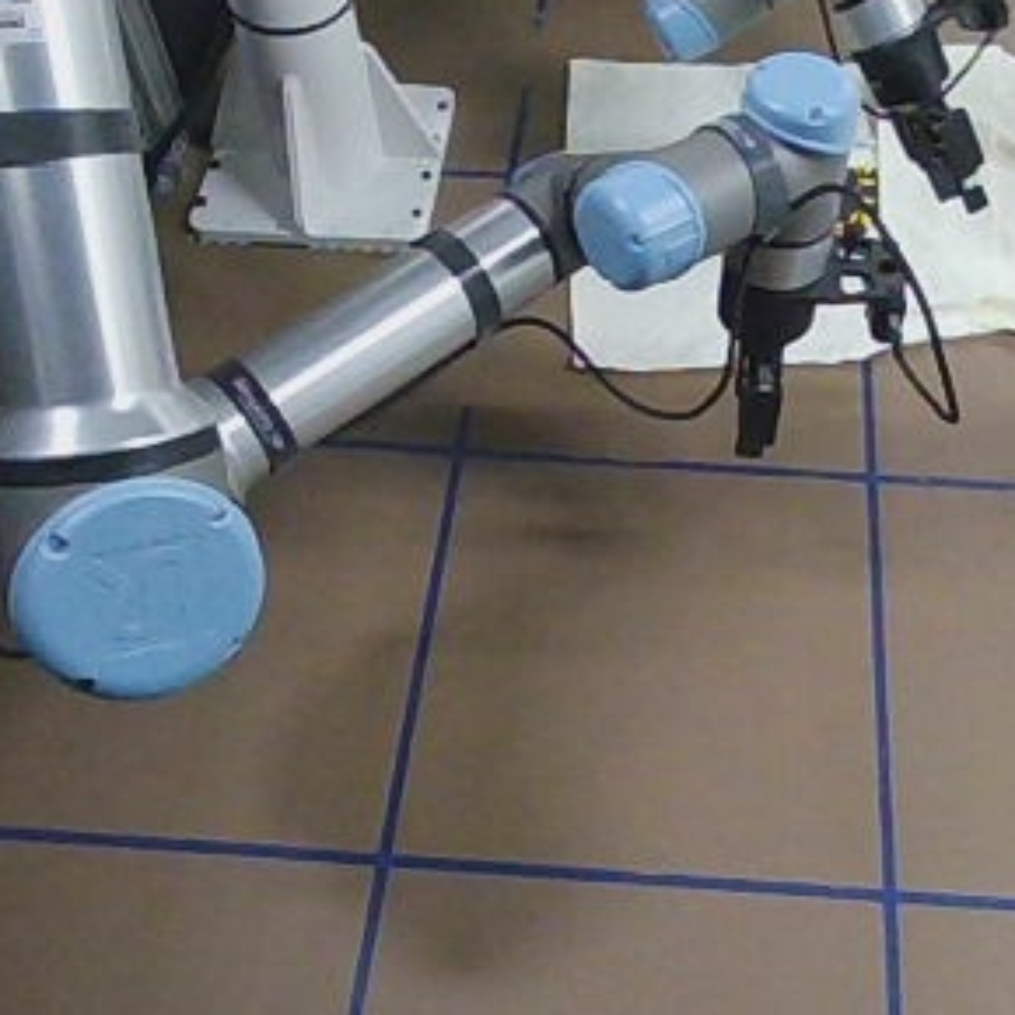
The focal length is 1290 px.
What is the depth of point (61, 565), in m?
0.597
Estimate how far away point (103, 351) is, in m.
0.615
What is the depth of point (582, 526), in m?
1.202
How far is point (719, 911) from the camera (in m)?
0.997
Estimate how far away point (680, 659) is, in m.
1.122
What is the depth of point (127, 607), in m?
0.619
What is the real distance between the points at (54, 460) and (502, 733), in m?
0.550
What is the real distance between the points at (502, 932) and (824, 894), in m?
0.251
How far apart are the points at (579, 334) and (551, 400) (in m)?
0.090
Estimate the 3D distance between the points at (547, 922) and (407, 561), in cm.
35.6
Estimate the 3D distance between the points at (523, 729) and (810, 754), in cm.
24.0
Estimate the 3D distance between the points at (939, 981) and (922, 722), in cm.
21.2
